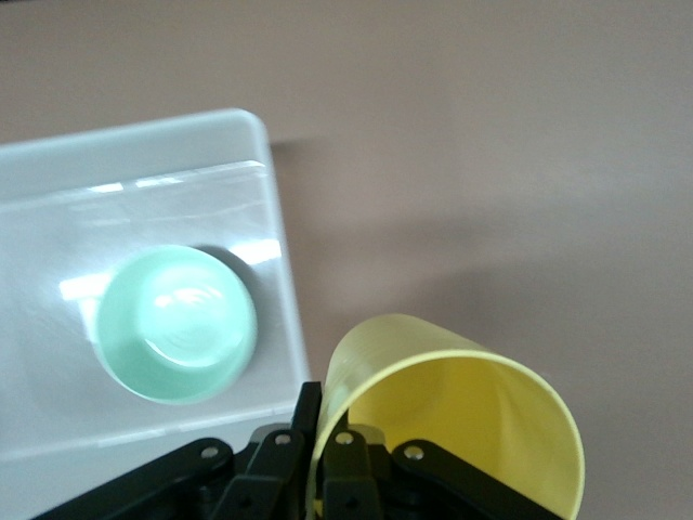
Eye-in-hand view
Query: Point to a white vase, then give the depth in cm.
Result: No white vase visible.
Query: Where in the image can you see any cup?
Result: <465, 424>
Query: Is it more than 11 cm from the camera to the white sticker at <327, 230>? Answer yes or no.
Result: Not found.
